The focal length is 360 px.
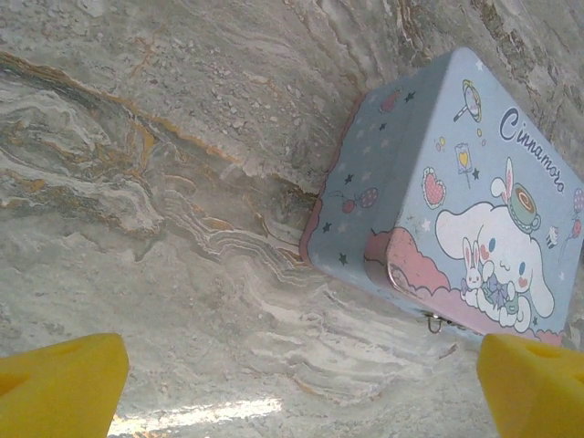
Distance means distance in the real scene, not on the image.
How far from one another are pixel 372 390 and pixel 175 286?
0.159 meters

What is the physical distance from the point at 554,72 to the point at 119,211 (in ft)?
1.503

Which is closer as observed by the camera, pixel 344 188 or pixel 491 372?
pixel 491 372

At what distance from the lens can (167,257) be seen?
0.174 m

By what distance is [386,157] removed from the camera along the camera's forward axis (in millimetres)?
180

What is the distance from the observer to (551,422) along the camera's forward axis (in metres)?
0.068

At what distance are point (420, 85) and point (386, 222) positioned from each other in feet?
0.259

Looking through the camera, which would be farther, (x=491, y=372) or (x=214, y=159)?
(x=214, y=159)

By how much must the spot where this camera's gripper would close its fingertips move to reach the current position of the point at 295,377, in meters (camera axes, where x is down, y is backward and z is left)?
(0.060, -0.120, -0.001)

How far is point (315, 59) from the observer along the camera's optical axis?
0.221 m

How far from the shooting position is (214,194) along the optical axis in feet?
0.614

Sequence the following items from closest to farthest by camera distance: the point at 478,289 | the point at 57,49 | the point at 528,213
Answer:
the point at 57,49 → the point at 478,289 → the point at 528,213

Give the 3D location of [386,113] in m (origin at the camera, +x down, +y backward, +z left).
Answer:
(-0.059, -0.199, -0.054)

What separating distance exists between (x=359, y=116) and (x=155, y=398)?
0.633 feet

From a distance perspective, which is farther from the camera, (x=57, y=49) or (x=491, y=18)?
(x=491, y=18)

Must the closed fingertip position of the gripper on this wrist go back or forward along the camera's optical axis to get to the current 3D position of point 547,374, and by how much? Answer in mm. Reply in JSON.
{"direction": "back", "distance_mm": 24}

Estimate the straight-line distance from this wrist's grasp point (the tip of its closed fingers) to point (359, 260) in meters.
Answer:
0.080

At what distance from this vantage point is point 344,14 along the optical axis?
0.233 m

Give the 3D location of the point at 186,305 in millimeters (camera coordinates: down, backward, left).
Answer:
(43, -179, 52)

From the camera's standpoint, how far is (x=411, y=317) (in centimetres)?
26.7

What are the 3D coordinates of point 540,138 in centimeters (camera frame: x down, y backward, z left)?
(-4.9, -21.6, -15.3)

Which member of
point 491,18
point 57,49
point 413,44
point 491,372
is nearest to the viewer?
point 491,372

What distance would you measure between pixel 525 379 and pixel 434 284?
92 millimetres

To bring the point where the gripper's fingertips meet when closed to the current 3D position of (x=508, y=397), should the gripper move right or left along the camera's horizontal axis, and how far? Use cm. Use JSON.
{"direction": "right", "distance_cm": 4.8}

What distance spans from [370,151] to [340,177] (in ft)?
0.076

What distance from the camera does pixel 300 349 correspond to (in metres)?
0.216

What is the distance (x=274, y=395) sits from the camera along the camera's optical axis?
0.206 m
